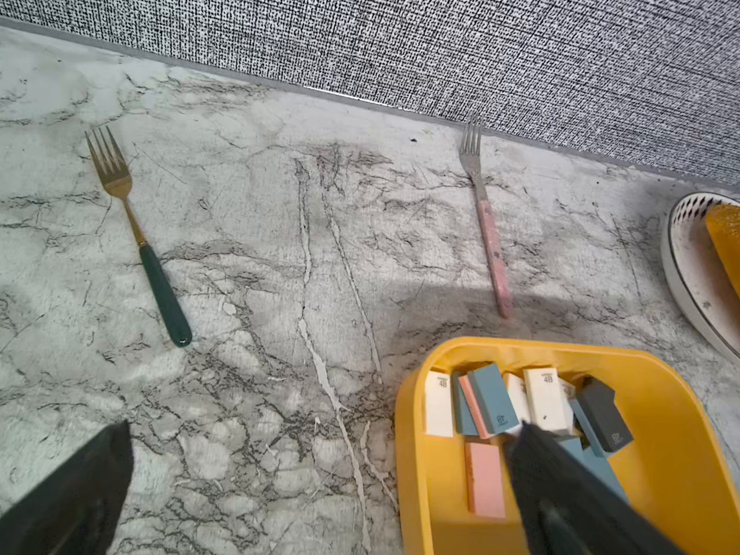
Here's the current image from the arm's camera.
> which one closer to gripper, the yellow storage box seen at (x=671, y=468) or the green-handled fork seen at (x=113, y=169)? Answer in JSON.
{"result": "green-handled fork"}
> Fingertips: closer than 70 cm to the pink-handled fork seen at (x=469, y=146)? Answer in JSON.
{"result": true}
